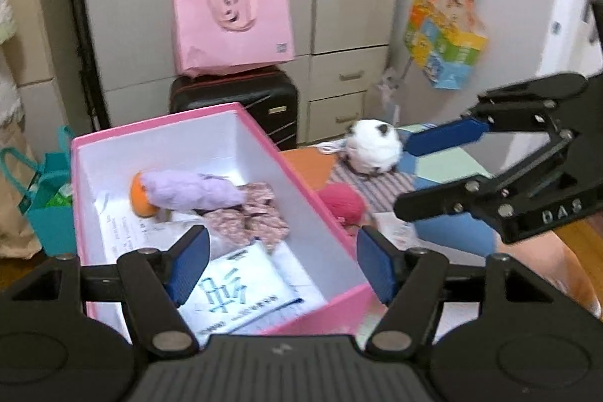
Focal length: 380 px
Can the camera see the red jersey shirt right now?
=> No
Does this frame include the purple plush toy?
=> Yes
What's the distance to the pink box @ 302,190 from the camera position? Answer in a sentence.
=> The depth is 0.341 m.
